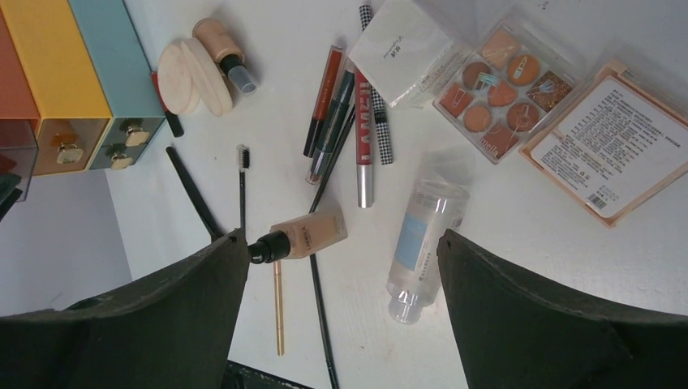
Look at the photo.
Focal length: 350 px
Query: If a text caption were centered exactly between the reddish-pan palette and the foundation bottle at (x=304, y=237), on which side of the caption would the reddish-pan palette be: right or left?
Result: right
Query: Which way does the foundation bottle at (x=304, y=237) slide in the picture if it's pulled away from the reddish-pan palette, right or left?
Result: left
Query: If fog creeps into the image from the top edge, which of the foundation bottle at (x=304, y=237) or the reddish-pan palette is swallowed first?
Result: the reddish-pan palette
